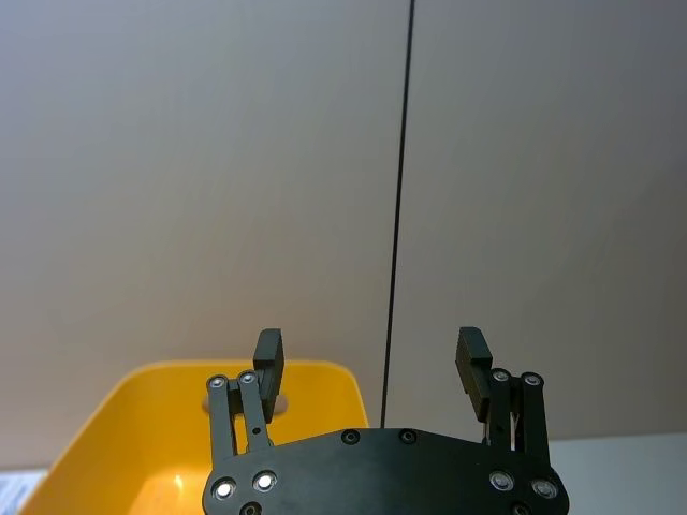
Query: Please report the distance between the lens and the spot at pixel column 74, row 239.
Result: 13.9 inches
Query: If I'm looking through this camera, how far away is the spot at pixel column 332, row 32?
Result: 13.1 inches
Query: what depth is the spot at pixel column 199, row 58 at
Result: 12.9 inches
